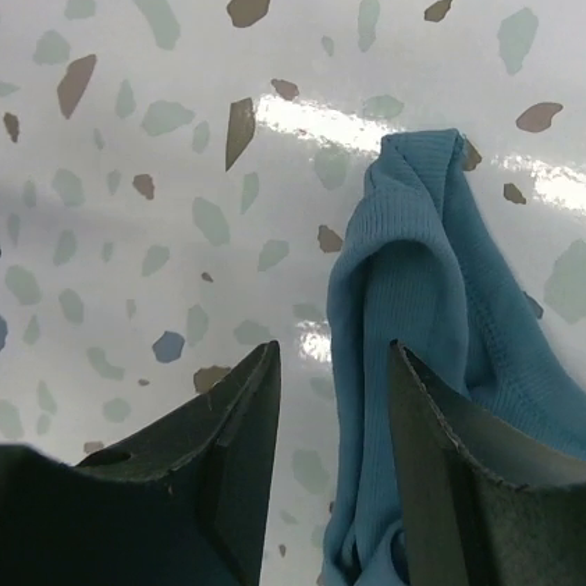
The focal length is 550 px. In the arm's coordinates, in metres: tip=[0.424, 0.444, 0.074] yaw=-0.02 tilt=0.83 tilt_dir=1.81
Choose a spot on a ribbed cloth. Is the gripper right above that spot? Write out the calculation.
Ribbed cloth: pixel (423, 279)
Spot straight below the gripper: (360, 337)
Offset right in the picture ~ 0.021 m
Offset up in the picture ~ 0.019 m
Picture right, in the arm's axes = (cos(yaw), sin(yaw)) = (cos(-0.02), sin(-0.02)) = (1.000, -0.020)
Picture up, in the arm's axes = (-sin(yaw), cos(yaw)) = (0.020, 1.000)
Move = offset right * picture right + offset up * picture up = 0.021 * (1.000, -0.020) + 0.019 * (0.020, 1.000) = (0.021, 0.019) m
Target = tip + move = (0.424, 0.444) + (0.021, 0.019) = (0.445, 0.463) m
Length of the move = sqrt(0.021**2 + 0.019**2) = 0.028 m
Lined up (within 0.02 m)? 0.028 >= 0.02, so no
